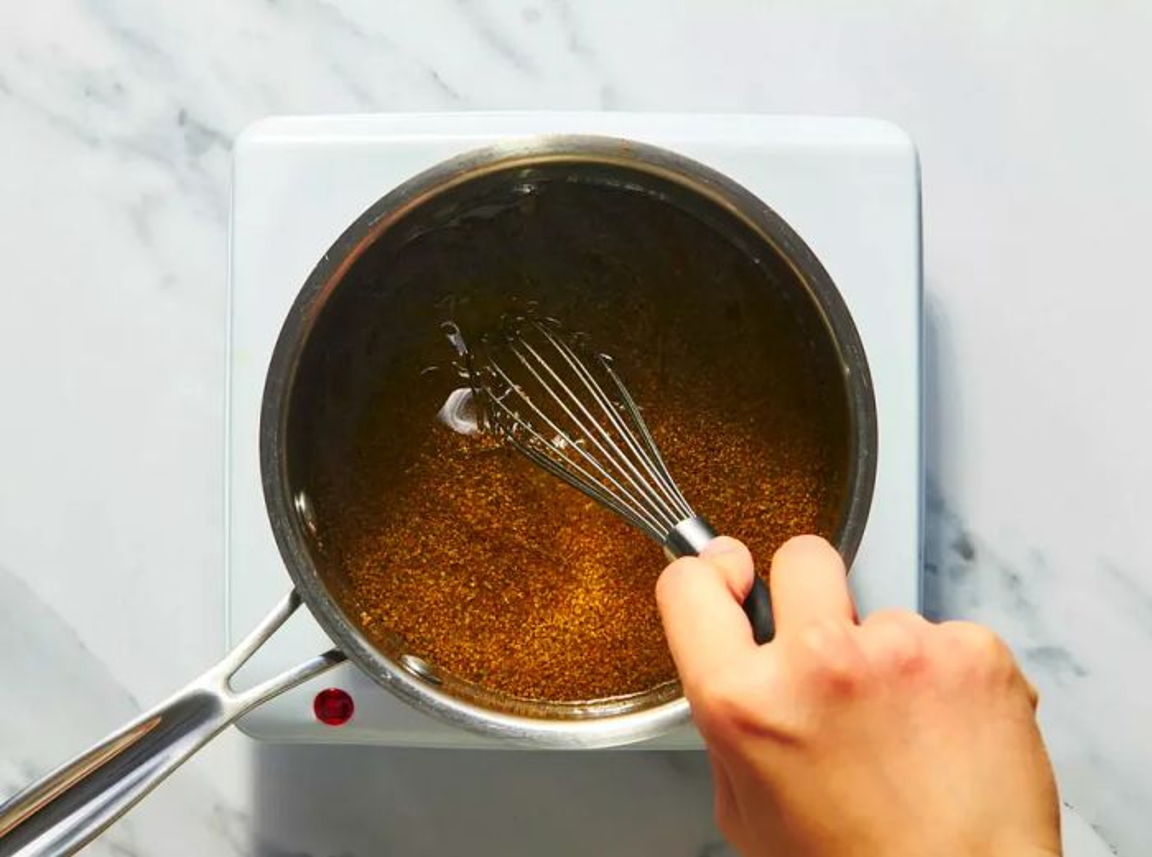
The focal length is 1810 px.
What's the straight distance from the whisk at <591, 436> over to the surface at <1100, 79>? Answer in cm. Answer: The estimated distance from the surface at <1100, 79> to the whisk at <591, 436> is 15.8 centimeters.
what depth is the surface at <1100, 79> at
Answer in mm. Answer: The depth of the surface at <1100, 79> is 437 millimeters.
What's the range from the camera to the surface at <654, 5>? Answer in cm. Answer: Relative to the camera, the surface at <654, 5> sits at a depth of 43.6 centimeters.
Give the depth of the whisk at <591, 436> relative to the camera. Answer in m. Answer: From the viewpoint of this photo, the whisk at <591, 436> is 0.388 meters away.
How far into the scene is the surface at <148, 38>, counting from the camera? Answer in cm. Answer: The surface at <148, 38> has a depth from the camera of 43.9 centimeters.
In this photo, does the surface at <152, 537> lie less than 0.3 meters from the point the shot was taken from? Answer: no
